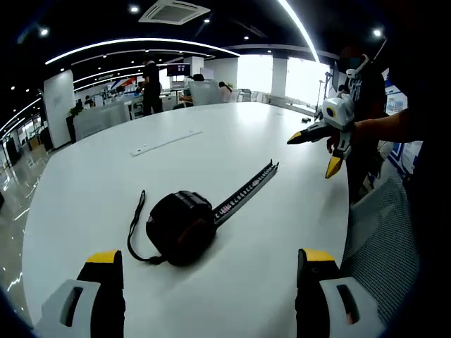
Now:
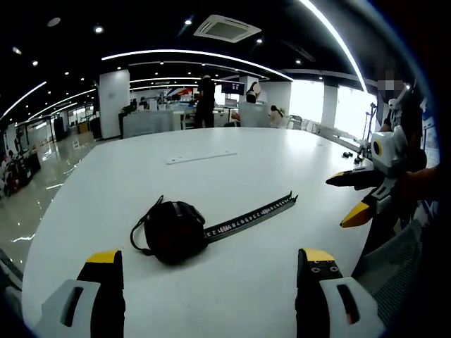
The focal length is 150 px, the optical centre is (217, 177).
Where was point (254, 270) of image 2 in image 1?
[270, 241]
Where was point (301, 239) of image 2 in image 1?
[295, 203]
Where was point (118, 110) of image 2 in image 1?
[65, 114]
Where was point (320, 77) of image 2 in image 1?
[269, 51]
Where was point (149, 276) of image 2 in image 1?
[171, 287]
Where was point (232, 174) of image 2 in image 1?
[206, 153]
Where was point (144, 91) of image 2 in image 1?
[88, 89]
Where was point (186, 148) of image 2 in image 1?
[147, 136]
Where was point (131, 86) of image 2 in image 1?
[75, 86]
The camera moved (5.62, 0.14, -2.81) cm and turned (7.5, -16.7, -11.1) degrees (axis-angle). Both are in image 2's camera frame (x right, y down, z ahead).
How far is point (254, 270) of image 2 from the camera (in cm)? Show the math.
In image 1: (270, 241)
Lens distortion: too large to triangulate
Estimated depth ~ 18.7 cm
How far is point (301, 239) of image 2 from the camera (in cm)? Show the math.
In image 1: (295, 203)
Lens distortion: too large to triangulate
Estimated depth ~ 23.4 cm
